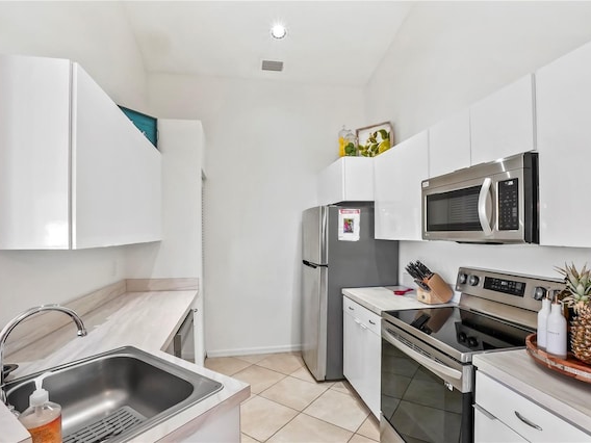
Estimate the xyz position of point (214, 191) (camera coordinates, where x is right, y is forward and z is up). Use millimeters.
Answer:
(-858, 3525, 316)

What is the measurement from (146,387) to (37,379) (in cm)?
35

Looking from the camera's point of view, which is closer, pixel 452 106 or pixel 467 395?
pixel 467 395

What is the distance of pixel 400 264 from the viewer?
2931mm

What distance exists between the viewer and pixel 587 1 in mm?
1398

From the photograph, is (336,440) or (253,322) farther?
(253,322)

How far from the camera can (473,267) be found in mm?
2037

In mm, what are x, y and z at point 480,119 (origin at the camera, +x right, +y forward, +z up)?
(889, 1564, 493)

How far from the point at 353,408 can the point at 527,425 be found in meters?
1.66

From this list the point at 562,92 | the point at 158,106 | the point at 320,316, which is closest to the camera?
the point at 562,92

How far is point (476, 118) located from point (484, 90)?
0.56m

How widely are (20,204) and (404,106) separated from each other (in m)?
2.80

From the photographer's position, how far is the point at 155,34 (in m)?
2.98

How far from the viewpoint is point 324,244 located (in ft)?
9.19

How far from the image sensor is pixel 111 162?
5.20 ft

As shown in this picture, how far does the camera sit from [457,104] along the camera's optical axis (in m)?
2.23

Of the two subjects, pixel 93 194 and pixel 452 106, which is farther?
pixel 452 106

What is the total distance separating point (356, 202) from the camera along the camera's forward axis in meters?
3.00

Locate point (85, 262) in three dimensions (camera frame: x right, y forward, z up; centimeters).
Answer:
(-129, 205, -25)

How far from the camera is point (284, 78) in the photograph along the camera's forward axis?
11.9 ft

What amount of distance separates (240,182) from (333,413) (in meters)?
2.34

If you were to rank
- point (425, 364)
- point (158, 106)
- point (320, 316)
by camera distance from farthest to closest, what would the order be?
point (158, 106)
point (320, 316)
point (425, 364)

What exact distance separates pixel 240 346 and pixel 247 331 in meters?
0.18
